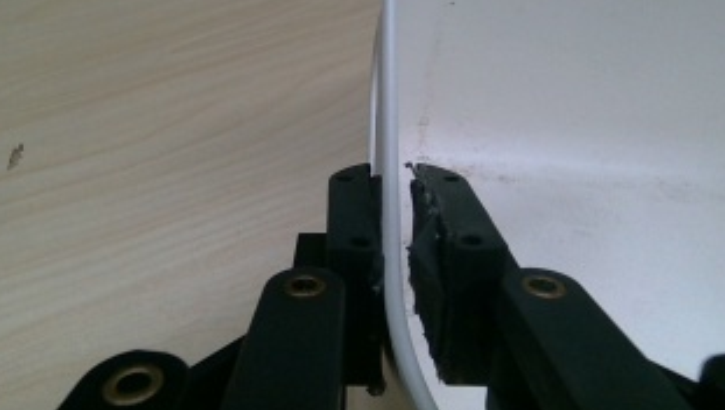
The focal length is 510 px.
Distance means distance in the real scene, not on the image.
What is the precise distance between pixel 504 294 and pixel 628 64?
0.18m

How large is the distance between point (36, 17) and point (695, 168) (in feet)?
1.24

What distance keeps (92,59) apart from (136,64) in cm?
2.6

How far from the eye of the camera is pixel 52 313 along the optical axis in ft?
0.68

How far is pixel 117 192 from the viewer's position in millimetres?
239

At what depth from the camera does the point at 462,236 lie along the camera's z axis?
80 mm

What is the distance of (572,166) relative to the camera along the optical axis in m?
0.24

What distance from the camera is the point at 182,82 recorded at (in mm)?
277

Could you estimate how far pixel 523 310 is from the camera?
69mm

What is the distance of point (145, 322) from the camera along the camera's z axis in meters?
0.21

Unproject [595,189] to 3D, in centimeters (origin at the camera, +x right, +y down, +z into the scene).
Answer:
(10.9, -0.7, 23.9)

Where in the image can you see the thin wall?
(392,80)

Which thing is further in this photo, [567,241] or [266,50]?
[266,50]

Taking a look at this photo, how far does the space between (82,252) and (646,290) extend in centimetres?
24.5

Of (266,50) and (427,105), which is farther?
(266,50)

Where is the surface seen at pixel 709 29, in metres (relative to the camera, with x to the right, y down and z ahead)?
(0.144, -0.073, 0.208)

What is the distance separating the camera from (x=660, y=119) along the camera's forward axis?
0.773ft

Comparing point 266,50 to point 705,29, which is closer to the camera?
point 705,29
